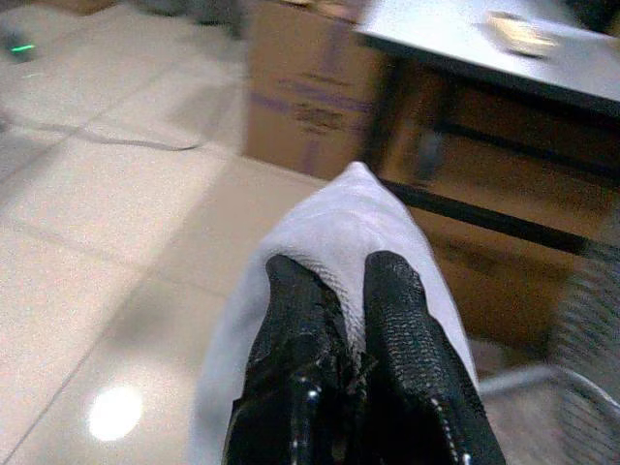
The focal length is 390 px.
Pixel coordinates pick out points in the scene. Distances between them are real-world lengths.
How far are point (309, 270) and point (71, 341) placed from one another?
916 millimetres

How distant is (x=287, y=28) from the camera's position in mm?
979

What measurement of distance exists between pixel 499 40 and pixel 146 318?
0.834m

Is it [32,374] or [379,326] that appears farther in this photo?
[32,374]

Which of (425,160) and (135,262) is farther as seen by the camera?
(135,262)

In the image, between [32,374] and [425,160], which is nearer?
[425,160]

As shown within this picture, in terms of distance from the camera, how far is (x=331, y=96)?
1.073 meters

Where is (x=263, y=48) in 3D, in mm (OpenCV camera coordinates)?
(-118, -474, 1036)

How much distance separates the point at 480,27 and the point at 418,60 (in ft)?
0.530

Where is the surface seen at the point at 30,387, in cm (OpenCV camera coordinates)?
(-52.9, 30.2, 74.9)

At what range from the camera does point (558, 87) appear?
41.2 cm

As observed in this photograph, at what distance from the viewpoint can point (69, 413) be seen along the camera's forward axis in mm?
729

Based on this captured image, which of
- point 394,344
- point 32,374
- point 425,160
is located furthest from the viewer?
point 32,374

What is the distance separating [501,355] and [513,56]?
72.7cm

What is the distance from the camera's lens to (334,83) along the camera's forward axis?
1.043 m

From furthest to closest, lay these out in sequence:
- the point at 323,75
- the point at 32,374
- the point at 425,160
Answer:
the point at 323,75 → the point at 32,374 → the point at 425,160

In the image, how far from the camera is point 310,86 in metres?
1.070

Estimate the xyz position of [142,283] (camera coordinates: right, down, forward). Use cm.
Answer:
(-39.2, 13.0, 92.7)

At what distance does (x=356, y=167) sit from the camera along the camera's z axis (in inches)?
6.12

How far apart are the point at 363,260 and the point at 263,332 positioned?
2.7 cm

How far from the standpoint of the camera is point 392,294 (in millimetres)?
70

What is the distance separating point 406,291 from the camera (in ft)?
0.233

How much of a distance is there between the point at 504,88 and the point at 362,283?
0.430 m
